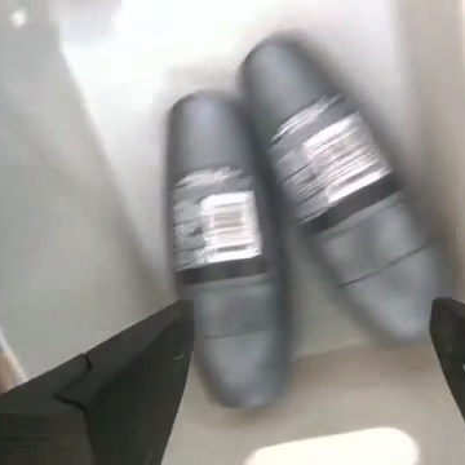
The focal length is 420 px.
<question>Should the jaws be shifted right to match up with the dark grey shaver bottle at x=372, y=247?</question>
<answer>yes</answer>
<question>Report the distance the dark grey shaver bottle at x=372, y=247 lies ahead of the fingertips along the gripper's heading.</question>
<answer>About 0.039 m, forward only.</answer>
